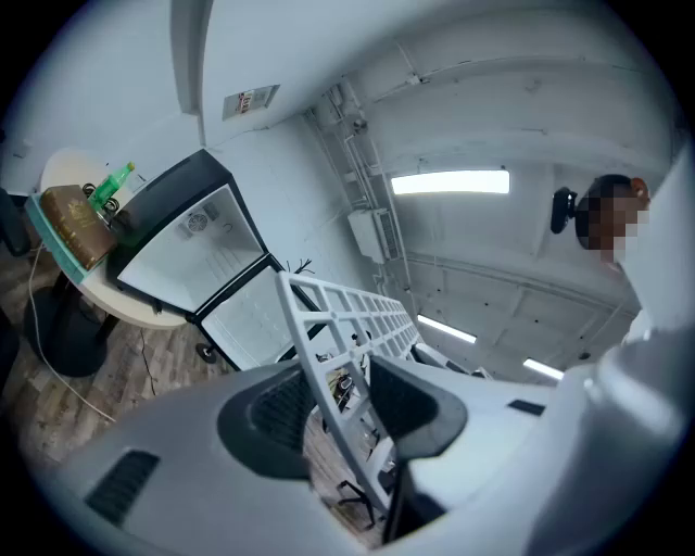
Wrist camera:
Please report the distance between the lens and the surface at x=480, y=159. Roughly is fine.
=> Looks like 1.16 m.
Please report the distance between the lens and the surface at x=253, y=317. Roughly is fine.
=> Looks like 0.63 m.
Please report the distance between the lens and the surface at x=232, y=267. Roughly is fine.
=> Looks like 0.65 m.
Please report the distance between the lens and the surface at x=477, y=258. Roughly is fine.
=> Looks like 2.11 m.
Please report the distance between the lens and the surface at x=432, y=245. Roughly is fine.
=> Looks like 2.56 m.
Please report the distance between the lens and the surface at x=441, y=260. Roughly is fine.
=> Looks like 2.54 m.
